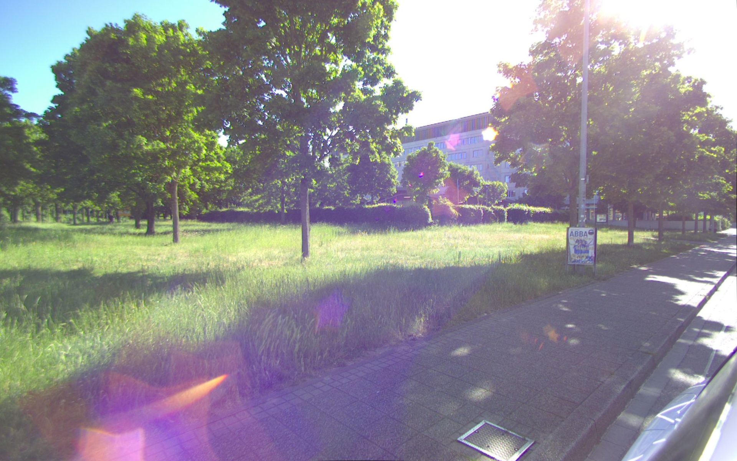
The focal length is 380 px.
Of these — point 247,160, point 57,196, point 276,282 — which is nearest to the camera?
point 276,282

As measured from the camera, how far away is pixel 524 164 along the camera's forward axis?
1512cm

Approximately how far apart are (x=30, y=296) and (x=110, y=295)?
36.0 inches

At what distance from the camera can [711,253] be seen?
16382mm

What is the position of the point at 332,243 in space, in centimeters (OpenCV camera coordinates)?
(-147, 77, 1795)

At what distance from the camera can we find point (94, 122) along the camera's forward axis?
14377 mm

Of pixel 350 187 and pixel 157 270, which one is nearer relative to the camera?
pixel 157 270

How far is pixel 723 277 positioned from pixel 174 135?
2055cm

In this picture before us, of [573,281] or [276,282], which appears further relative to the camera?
[573,281]

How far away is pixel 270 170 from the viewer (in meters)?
10.5

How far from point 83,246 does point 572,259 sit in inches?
560

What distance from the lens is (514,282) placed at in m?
6.61

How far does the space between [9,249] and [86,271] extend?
13.3 ft

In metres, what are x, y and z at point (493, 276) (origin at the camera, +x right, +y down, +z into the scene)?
(2.38, 0.89, 6.99)

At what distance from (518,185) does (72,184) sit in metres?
22.9

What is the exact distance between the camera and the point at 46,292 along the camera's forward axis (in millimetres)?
5494

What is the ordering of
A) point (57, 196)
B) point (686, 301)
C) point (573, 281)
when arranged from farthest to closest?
point (57, 196), point (573, 281), point (686, 301)

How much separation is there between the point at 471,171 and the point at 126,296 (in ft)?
128

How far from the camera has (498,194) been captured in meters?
45.4

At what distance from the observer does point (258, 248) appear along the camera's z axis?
15114 millimetres

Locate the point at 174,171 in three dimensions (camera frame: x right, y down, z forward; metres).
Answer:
(-8.68, -2.42, 17.45)

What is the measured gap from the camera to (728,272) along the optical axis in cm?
1045

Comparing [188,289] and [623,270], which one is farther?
[623,270]
